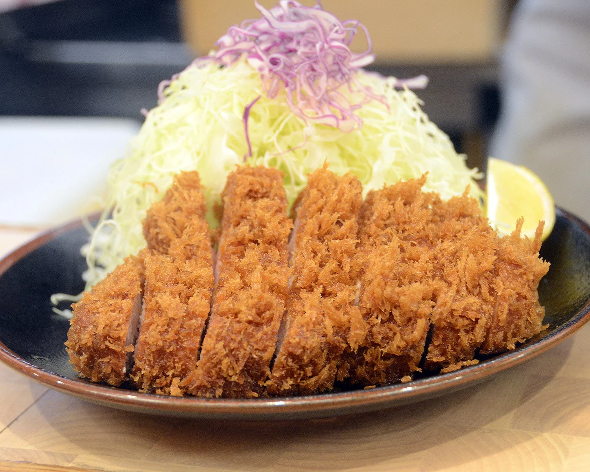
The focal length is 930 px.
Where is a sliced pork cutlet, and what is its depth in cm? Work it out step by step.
Position in the image: (247, 287)
Edge pixels: (229, 397), (265, 168)
Size in pixels = √((265 - 229)² + (397 - 168)²) = 232 px
Physical size ≈ 7.4 cm
Distance = focal length × physical size / size in pixels = 930 × 7.4 / 232 = 29.7 cm
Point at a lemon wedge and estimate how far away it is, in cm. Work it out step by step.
Position in the image: (517, 199)
Edge pixels: (487, 163), (548, 235)
Size in pixels = √((548 - 487)² + (235 - 163)²) = 94 px
Physical size ≈ 3.8 cm
Distance = focal length × physical size / size in pixels = 930 × 3.8 / 94 = 37.6 cm
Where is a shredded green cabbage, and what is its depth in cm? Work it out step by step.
Position in the image: (274, 141)
Edge pixels: (109, 174), (436, 127)
Size in pixels = √((436 - 109)² + (174 - 127)²) = 330 px
Physical size ≈ 13.4 cm
Distance = focal length × physical size / size in pixels = 930 × 13.4 / 330 = 37.8 cm
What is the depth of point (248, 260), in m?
0.304
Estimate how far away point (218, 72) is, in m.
0.378
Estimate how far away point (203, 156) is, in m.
0.373
